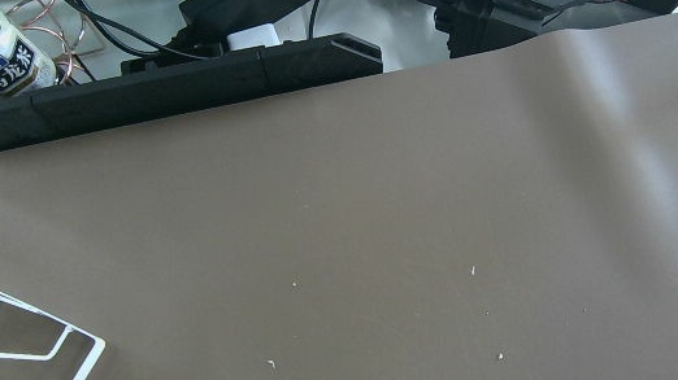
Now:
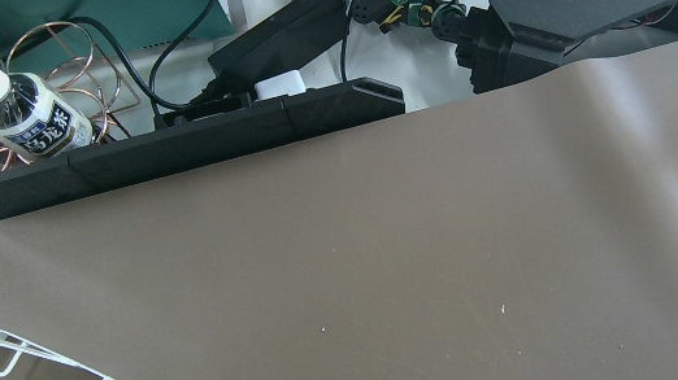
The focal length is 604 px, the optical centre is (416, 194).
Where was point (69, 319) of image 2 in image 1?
[29, 265]
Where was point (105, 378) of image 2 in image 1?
[69, 325]
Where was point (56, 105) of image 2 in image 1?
[19, 42]
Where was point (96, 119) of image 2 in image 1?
[60, 62]
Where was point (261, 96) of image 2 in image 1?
[234, 47]
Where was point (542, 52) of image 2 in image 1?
[521, 20]
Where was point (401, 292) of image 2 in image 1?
[374, 250]
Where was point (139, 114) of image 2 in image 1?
[105, 59]
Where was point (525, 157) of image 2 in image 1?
[500, 123]
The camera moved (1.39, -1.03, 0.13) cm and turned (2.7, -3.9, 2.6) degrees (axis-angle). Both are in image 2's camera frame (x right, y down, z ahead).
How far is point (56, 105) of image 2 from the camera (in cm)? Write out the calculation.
Same point in image 1: (19, 42)
Lens distortion: small
Without the rotation = (19, 42) rotated by (-2.7, 3.9, -2.6) degrees = (73, 94)
Parallax in x = 73 - 56 = 17 px
Pixels from centre = 73 - 416 = -343 px
Depth = (focal length * move right - pixels from centre * move ahead) / parallax = (604 * 1.39 - (-343) * 0.13) / 17 = (839.56 - (-44.59)) / 17 = 884.15 / 17 = 52.0 cm
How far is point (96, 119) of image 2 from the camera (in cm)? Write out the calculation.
Same point in image 1: (60, 62)
Lens distortion: small
Without the rotation = (60, 62) rotated by (-2.7, 3.9, -2.6) degrees = (111, 110)
Parallax in x = 111 - 96 = 15 px
Pixels from centre = 111 - 416 = -305 px
Depth = (focal length * move right - pixels from centre * move ahead) / parallax = (604 * 1.39 - (-305) * 0.13) / 15 = (839.56 - (-39.65)) / 15 = 879.21 / 15 = 58.6 cm
